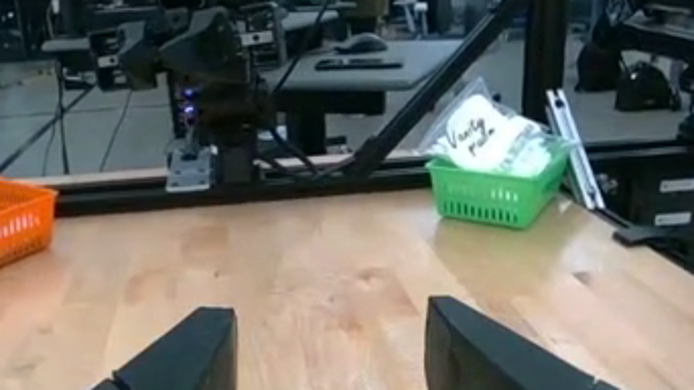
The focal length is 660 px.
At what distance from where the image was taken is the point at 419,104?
76.0 cm

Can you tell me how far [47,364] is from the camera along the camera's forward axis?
17.26 inches

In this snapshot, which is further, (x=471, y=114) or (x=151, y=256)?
(x=471, y=114)

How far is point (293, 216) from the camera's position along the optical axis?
27.91 inches

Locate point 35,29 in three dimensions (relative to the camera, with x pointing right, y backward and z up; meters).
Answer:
(-2.718, -5.454, 1.448)

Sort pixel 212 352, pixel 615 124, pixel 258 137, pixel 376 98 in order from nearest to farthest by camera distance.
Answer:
1. pixel 212 352
2. pixel 258 137
3. pixel 376 98
4. pixel 615 124

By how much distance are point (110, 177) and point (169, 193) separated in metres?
0.125

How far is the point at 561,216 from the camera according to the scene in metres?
0.695

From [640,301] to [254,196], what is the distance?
410mm

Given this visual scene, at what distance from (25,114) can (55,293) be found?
196.55 inches

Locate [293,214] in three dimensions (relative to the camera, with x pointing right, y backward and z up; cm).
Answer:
(-6.1, -71.6, -2.1)

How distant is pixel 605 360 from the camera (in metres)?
0.447

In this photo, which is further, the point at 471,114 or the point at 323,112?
the point at 323,112

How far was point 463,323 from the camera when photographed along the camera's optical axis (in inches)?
3.77

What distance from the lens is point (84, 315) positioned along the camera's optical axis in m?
0.505

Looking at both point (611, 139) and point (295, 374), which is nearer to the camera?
point (295, 374)

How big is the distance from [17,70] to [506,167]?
6261 mm

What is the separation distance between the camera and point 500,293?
53.6 cm

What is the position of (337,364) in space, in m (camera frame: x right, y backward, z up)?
(-0.007, -0.441, -0.113)

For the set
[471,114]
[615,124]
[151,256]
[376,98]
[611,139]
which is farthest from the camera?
[615,124]

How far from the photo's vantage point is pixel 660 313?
0.502 metres

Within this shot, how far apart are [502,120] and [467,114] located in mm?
35

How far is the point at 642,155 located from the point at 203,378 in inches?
33.15
